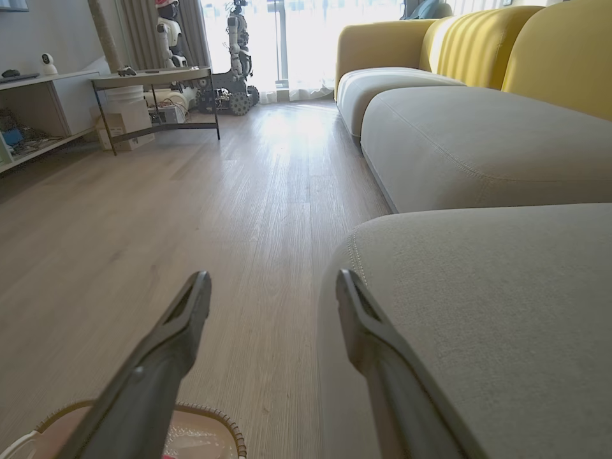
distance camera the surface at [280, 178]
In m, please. ~1.60 meters
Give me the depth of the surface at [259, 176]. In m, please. ~1.64 meters
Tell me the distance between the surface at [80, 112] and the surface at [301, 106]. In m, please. ~2.15 meters
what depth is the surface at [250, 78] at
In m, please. ~3.64 meters
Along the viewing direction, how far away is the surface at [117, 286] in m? ~0.89 meters
